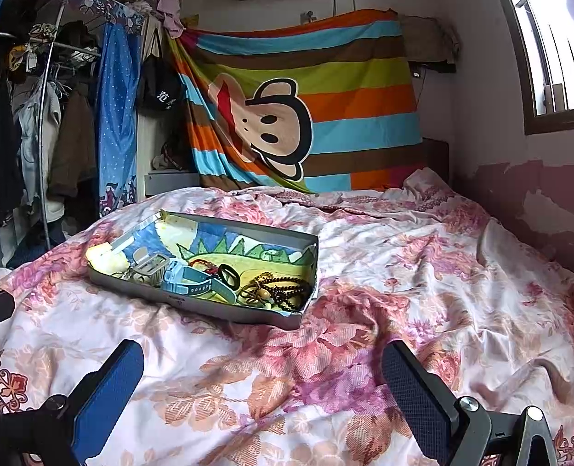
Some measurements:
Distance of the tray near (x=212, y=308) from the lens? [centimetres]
34.2 cm.
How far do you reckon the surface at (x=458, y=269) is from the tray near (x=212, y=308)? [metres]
0.593 m.
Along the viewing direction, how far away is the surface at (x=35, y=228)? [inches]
40.1 in.
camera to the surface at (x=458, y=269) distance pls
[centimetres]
61.1 cm.
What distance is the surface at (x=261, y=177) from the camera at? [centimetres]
160.1 cm.
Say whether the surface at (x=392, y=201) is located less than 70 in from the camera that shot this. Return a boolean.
True
